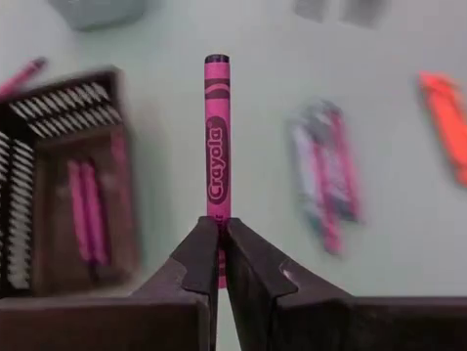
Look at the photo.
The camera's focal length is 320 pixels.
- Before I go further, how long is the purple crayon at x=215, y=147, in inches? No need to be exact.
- I'd guess 2 inches.
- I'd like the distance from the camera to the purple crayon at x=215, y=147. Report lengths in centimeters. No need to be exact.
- I'd estimate 10 centimeters.
